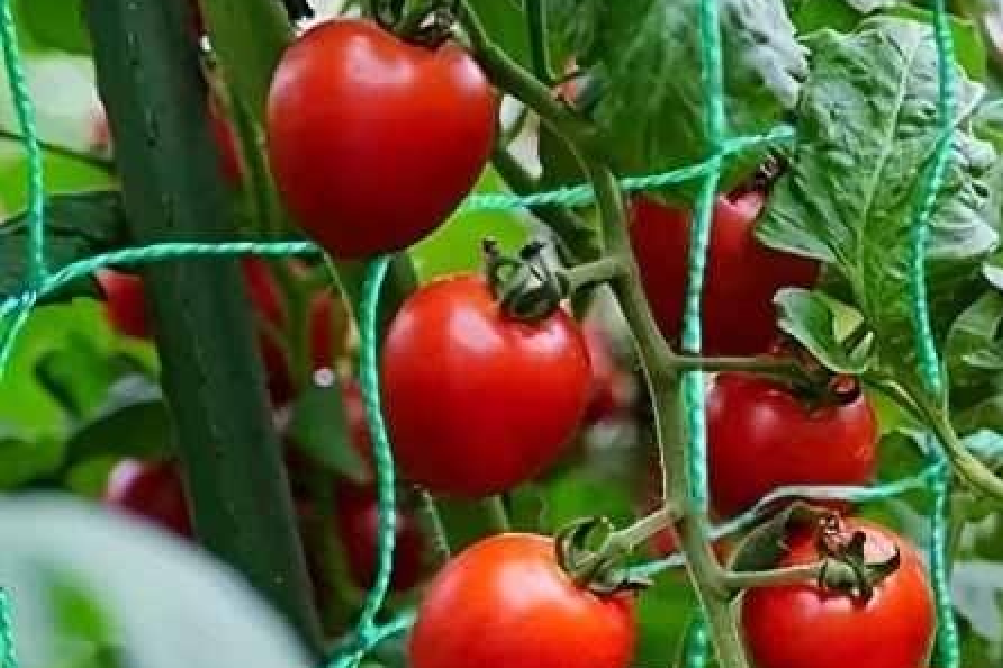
Tell me the distance between the camera and the spot at pixel (484, 399).
1. 42.1 centimetres 2. 20.1 centimetres 3. 88.1 centimetres 4. 9.6 centimetres
1
does the tomato leaf located at (882, 174) exceed 100 centimetres in distance from the camera
1. No 2. Yes
1
Check: the spot at pixel (871, 70) nearer than 100 centimetres to camera?
1. No 2. Yes
2
